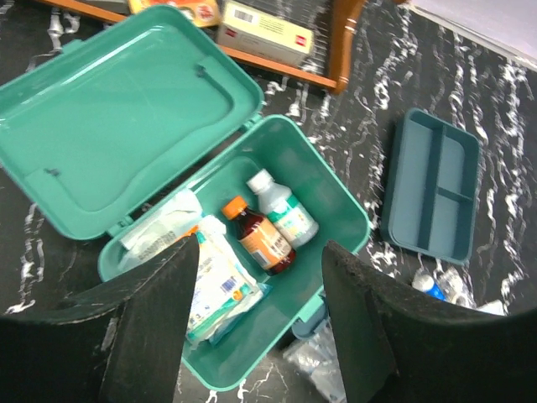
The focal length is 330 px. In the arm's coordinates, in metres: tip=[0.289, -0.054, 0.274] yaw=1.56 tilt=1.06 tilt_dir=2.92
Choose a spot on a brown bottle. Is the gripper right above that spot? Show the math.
Brown bottle: pixel (256, 232)
Spot straight below the gripper: (185, 251)
Gap right in the image ≈ 0.072 m
Gap up in the image ≈ 0.021 m
Image right, in the arm's axes = (cos(yaw), sin(yaw)) = (cos(1.56), sin(1.56)) = (0.011, 1.000)
Image up, in the arm's axes = (-sin(yaw), cos(yaw)) = (-1.000, 0.011)
Move = gap right * image right + gap up * image up = 0.072 * (0.011, 1.000) + 0.021 * (-1.000, 0.011) = (-0.020, 0.072) m
Target = tip + move = (0.289, -0.054) + (-0.020, 0.072) = (0.269, 0.018) m
Length of the move = sqrt((-0.020)^2 + 0.072^2) = 0.075 m
Lined up (within 0.02 m)? 0.075 >= 0.02, so no
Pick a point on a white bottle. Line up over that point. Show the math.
White bottle: pixel (280, 206)
Spot straight below the gripper: (185, 251)
Gap right in the image ≈ 0.100 m
Gap up in the image ≈ 0.053 m
Image right, in the arm's axes = (cos(yaw), sin(yaw)) = (cos(1.56), sin(1.56)) = (0.011, 1.000)
Image up, in the arm's axes = (-sin(yaw), cos(yaw)) = (-1.000, 0.011)
Move = gap right * image right + gap up * image up = 0.100 * (0.011, 1.000) + 0.053 * (-1.000, 0.011) = (-0.052, 0.101) m
Target = tip + move = (0.289, -0.054) + (-0.052, 0.101) = (0.237, 0.047) m
Length of the move = sqrt((-0.052)^2 + 0.101^2) = 0.114 m
Lined up before moving (within 0.02 m)? 0.114 >= 0.02, so no
